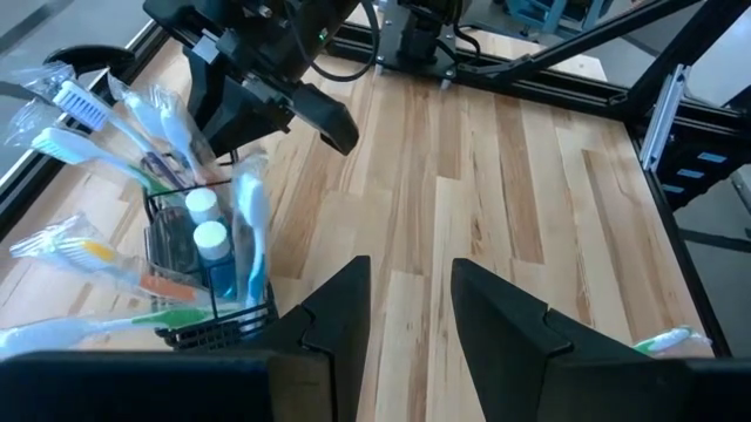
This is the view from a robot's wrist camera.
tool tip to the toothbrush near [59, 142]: 9.0 inches
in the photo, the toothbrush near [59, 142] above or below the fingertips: above
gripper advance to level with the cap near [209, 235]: 6.2 inches
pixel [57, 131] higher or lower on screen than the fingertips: higher
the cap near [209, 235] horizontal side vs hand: left
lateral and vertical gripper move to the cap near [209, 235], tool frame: left 5.2 inches / down 2.1 inches
